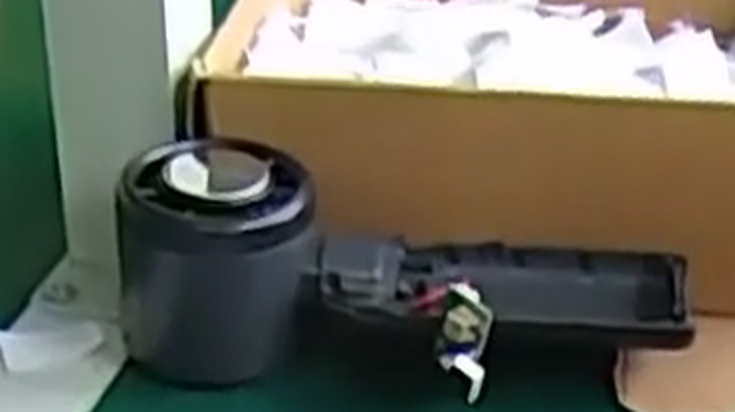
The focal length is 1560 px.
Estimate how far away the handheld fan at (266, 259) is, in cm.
44.6
